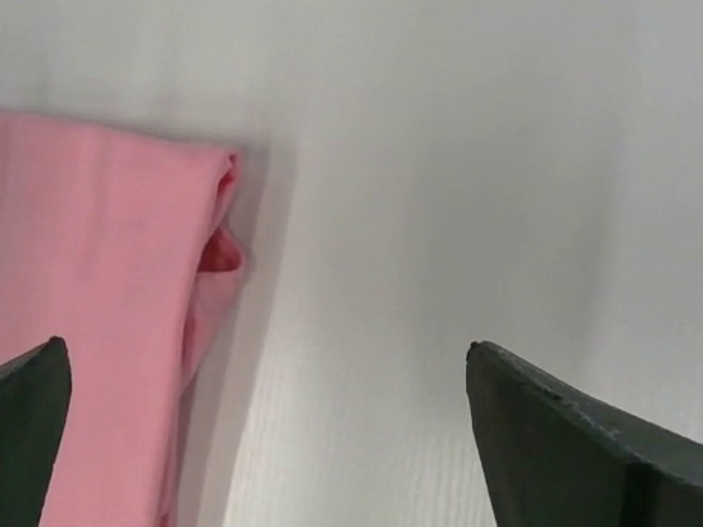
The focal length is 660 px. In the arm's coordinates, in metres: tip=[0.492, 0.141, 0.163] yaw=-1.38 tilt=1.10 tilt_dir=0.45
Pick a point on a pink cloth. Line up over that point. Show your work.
Pink cloth: pixel (75, 208)
Going straight down, the gripper lands at: (424, 368)
Error right in the image ≈ -0.187 m
Error up in the image ≈ 0.087 m
Image right, in the arm's axes = (cos(yaw), sin(yaw)) = (cos(-1.38), sin(-1.38)) = (0.190, -0.982)
Image up, in the arm's axes = (-sin(yaw), cos(yaw)) = (0.982, 0.190)
Move = error right * image right + error up * image up = -0.187 * (0.190, -0.982) + 0.087 * (0.982, 0.190) = (0.050, 0.200) m
New position = tip + move = (0.492, 0.141) + (0.050, 0.200) = (0.542, 0.341) m
Length of the move = sqrt(0.050^2 + 0.200^2) = 0.206 m
Lined up to begin with (within 0.02 m)? 0.206 >= 0.02, so no
